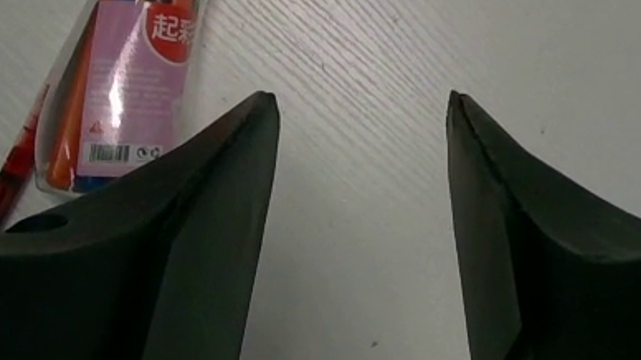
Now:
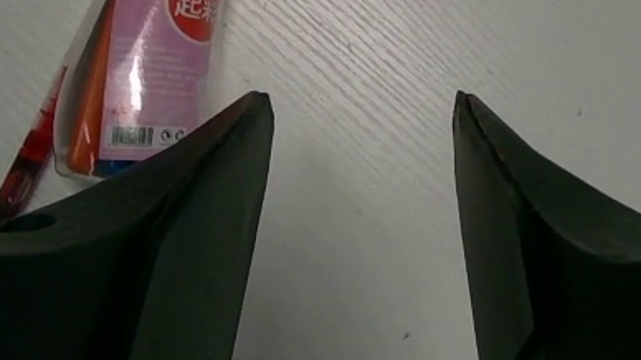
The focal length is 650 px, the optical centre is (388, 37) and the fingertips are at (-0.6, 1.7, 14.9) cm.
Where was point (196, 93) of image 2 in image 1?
[172, 113]
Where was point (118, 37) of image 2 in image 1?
[97, 58]
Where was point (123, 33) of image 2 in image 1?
[102, 55]
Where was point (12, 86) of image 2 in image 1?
out of view
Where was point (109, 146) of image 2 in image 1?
[87, 163]
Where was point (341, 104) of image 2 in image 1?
[314, 122]
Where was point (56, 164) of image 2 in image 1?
[37, 179]
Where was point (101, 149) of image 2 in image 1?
[79, 166]
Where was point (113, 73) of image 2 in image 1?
[92, 93]
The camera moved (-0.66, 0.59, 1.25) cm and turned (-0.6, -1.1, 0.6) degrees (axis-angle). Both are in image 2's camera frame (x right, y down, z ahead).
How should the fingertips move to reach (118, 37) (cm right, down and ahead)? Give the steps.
Same point in image 1: (97, 58)
Lens distortion: small
With the camera's turn undone = (97, 58) rotated by (0.6, 1.1, -0.6) degrees = (112, 54)
Disparity in y = 54 - 37 = 17 px
Pixels from centre = 54 - 37 = 17 px
Depth = (focal length * move down - pixels from centre * move ahead) / disparity = (650 * 0.59 - 17 * 1.25) / 17 = (383.5 - 21.25) / 17 = 362.25 / 17 = 21.3 cm
Right of the camera = (x - centre x) * depth / focal length = (118 - 388) * 21.3 / 650 = -8.8 cm
Down from the camera = (y - centre y) * depth / focal length = (37 - 37) * 21.3 / 650 = 0.0 cm
From the fingertips = (right, down, depth) - fingertips = (-8.8, 0.0, 21.3) - (-0.6, 1.7, 14.9) = (-8.2, -1.7, 6.4) cm
Between the fingers? no
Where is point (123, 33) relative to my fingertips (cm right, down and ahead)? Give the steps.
Same point in image 1: (102, 55)
Lens distortion: small
With the camera's turn undone = (102, 55) rotated by (0.6, 1.1, -0.6) degrees = (117, 51)
Disparity in y = 51 - 33 = 18 px
Pixels from centre = 51 - 37 = 14 px
Depth = (focal length * move down - pixels from centre * move ahead) / disparity = (650 * 0.59 - 14 * 1.25) / 18 = (383.5 - 17.5) / 18 = 366 / 18 = 20.3 cm
Right of the camera = (x - centre x) * depth / focal length = (123 - 388) * 20.3 / 650 = -8.3 cm
Down from the camera = (y - centre y) * depth / focal length = (33 - 37) * 20.3 / 650 = -0.1 cm
From the fingertips = (right, down, depth) - fingertips = (-8.3, -0.1, 20.3) - (-0.6, 1.7, 14.9) = (-7.7, -1.8, 5.4) cm
Between the fingers? no
